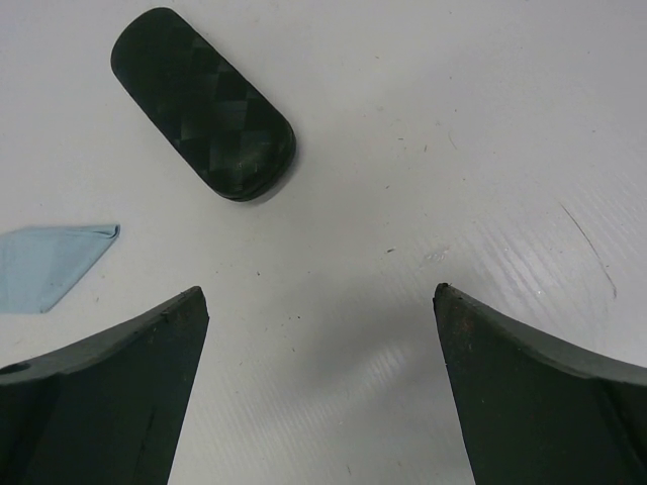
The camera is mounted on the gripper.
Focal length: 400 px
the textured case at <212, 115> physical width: 5.7 centimeters
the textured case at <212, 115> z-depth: 22.3 centimeters
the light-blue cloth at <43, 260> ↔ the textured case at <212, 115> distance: 18.7 centimeters
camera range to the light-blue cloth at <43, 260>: 29.6 centimeters
